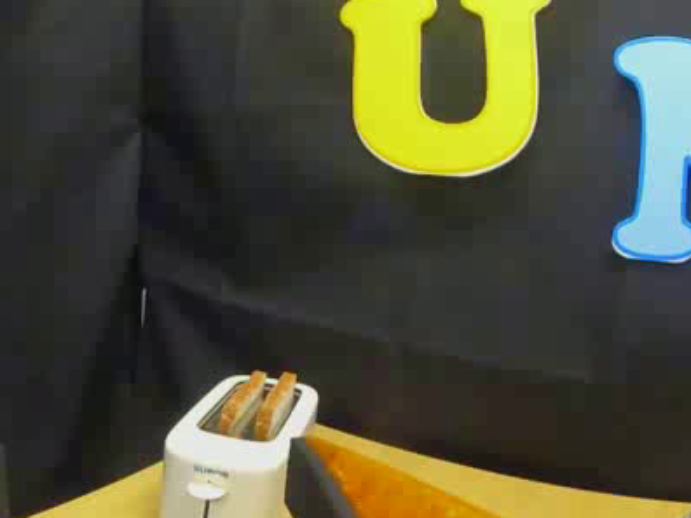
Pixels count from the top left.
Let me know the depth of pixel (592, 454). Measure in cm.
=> Approximately 69.3 cm
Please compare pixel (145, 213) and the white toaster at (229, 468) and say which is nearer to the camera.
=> The white toaster at (229, 468)
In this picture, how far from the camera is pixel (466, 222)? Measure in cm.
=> Approximately 74.7 cm
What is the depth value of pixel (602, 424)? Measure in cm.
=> Approximately 68.3 cm
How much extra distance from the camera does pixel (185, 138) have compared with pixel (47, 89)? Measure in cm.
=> Approximately 19.2 cm
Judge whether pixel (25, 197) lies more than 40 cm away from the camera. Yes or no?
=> Yes
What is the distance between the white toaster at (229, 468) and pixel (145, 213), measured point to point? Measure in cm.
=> Approximately 70.6 cm
